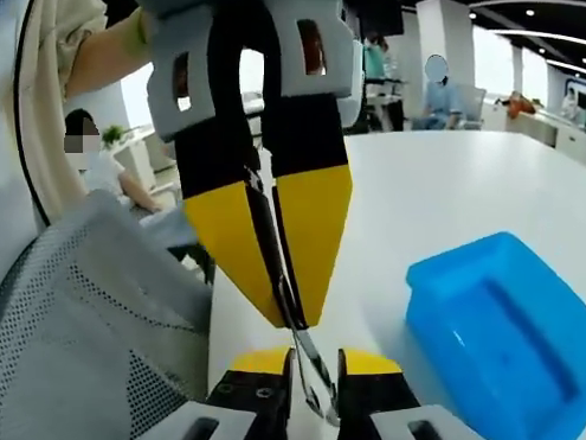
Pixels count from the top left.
Estimate the depth separation of pixel (498, 81) relative to pixel (378, 217). A rough figure will do.
Answer: about 283 cm
How far does the camera sit from pixel (444, 260)? A rough figure will do.
Answer: about 16 cm
Any idea how far pixel (463, 100) is from pixel (444, 260)? A rough figure will do.
Answer: about 229 cm
Need the closer of pixel (110, 316) and pixel (464, 397) to the camera.
Answer: pixel (464, 397)
Tell me the distance between the camera and pixel (423, 312). A rough figure will do.
Answer: about 15 cm
